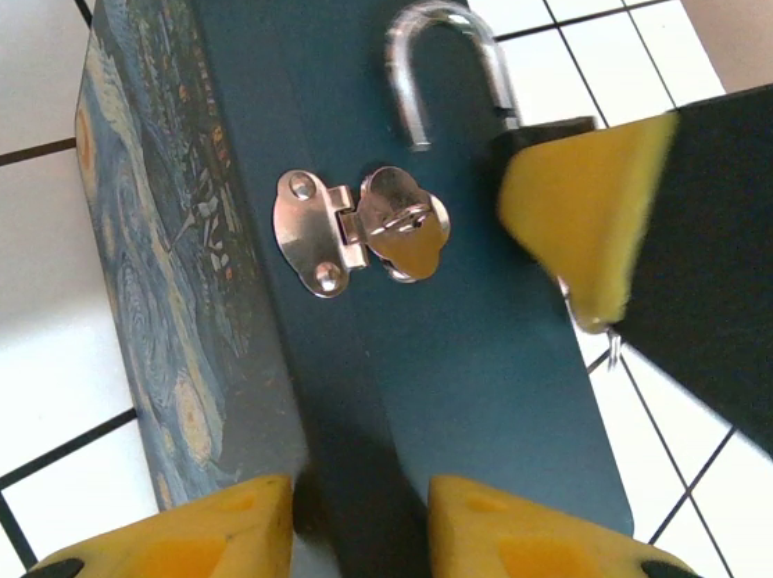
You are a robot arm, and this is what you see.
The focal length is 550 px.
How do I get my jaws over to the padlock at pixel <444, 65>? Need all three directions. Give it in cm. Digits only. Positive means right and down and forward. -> (1.9, -6.6, 6.4)
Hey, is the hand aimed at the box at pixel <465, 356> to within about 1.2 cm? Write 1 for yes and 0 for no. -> 0
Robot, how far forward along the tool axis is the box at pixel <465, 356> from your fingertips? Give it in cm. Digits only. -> 2.3
